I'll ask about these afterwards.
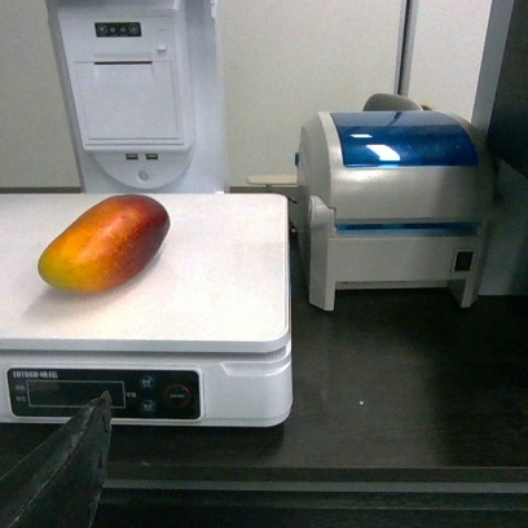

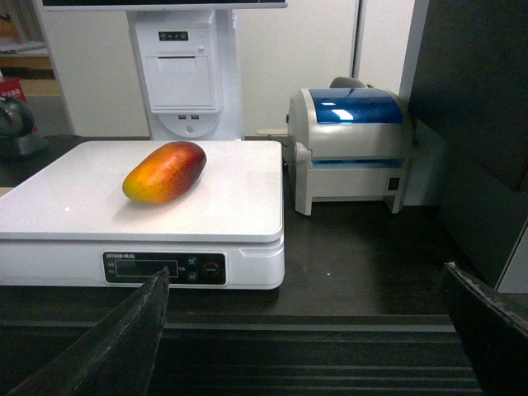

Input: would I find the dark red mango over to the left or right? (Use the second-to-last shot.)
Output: left
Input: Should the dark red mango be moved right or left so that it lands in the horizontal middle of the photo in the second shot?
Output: right
